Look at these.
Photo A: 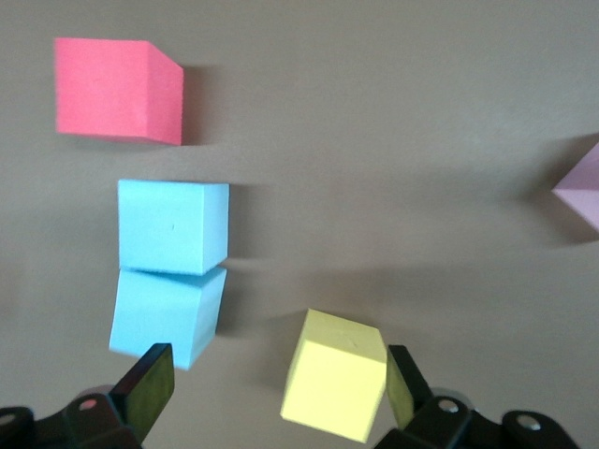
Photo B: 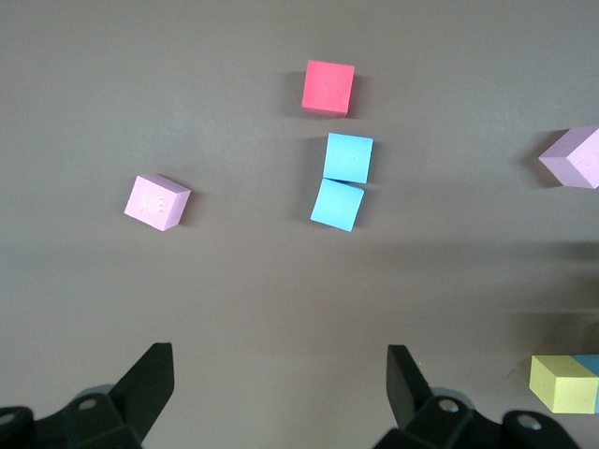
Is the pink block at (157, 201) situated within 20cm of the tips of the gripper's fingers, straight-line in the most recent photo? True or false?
false
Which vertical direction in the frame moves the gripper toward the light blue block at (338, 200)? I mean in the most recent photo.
up
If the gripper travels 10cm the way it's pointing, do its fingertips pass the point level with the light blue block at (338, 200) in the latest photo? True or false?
false
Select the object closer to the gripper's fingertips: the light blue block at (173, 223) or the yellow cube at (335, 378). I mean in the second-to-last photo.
yellow cube
